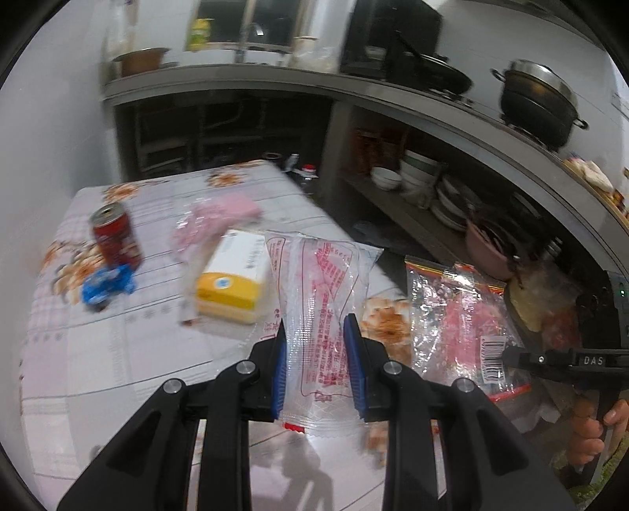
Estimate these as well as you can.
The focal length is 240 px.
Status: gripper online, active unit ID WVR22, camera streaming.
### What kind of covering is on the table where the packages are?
A pale tablecloth with a flower pattern

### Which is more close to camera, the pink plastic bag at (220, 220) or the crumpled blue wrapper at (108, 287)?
The crumpled blue wrapper

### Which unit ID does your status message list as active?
The active unit ID is WVR22.

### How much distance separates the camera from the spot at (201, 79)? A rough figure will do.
689 millimetres

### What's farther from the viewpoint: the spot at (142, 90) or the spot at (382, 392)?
The spot at (142, 90)

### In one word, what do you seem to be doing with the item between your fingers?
Grasping

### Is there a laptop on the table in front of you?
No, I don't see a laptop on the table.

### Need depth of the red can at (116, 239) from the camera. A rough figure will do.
236 millimetres

